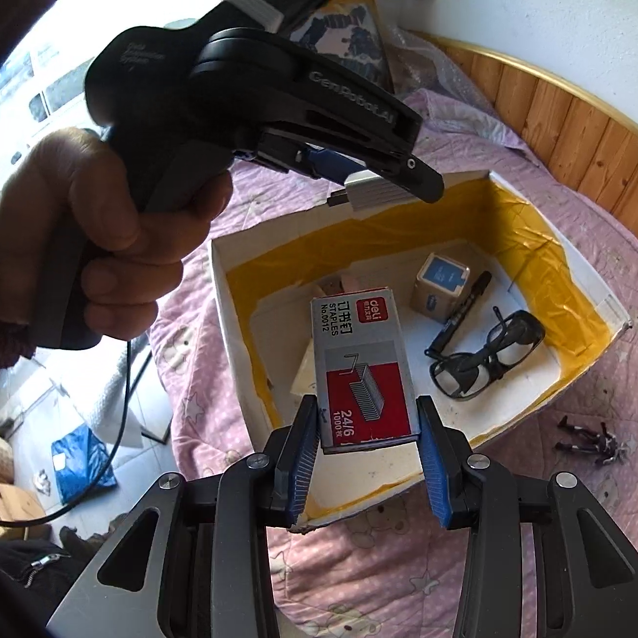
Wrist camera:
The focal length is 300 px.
Q: Which side edge of the image is the wooden wall panelling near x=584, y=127 not close to, left or right?
A: left
Q: Drag the wooden wall panelling horizontally toward the nearest side edge of the frame. Which of its sides is at the front, right or left?
A: right
